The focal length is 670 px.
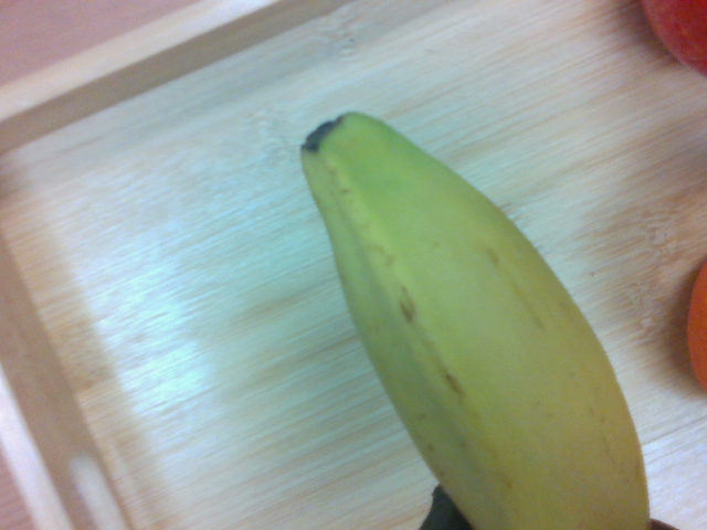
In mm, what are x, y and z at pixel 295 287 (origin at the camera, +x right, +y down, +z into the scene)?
(-17, 6, 196)

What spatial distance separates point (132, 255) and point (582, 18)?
0.148 meters

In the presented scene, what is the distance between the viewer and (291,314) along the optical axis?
196 millimetres

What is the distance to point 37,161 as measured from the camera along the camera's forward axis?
0.191m

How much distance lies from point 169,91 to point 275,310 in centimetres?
7.0

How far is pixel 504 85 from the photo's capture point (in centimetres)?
19.7

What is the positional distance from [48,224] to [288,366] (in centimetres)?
7.9

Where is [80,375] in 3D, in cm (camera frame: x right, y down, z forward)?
(-7.8, 3.1, 19.4)

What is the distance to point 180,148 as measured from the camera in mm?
193

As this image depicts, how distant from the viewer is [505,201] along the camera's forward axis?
0.647 feet

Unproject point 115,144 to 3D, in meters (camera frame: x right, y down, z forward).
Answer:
(-0.068, -0.035, 0.192)

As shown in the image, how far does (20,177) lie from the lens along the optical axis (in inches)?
7.50

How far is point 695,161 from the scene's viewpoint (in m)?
0.200

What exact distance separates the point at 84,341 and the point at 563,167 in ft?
0.487

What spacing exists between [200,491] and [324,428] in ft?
0.132

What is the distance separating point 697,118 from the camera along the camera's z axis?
20.0cm

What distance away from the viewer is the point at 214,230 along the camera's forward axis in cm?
19.4

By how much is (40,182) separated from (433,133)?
113 mm
